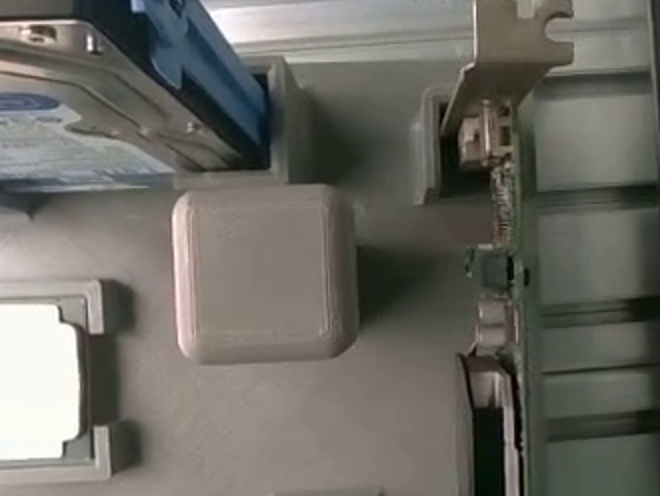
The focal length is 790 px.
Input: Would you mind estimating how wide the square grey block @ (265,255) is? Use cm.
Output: about 2.9 cm
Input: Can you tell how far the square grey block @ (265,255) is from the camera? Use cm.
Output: about 12.8 cm
